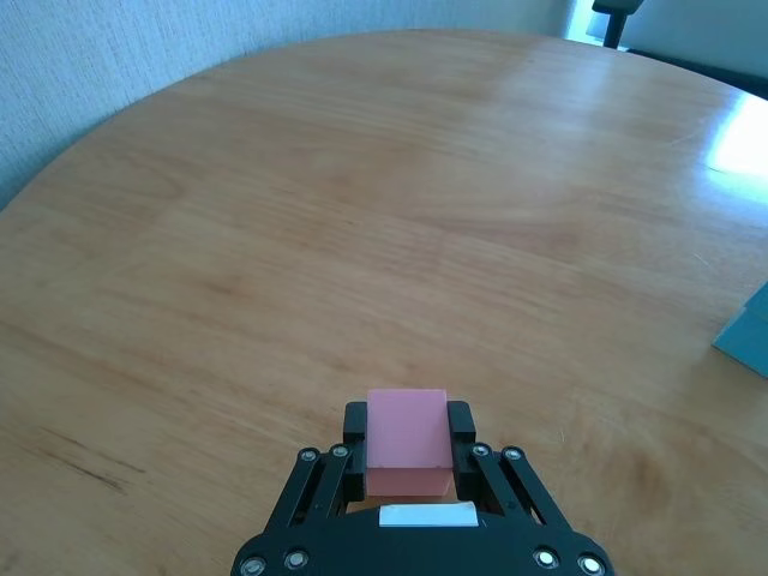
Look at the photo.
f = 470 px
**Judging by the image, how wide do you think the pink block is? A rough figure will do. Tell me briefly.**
Roughly 3 cm.

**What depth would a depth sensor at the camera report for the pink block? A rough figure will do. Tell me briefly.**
Depth: 16 cm.

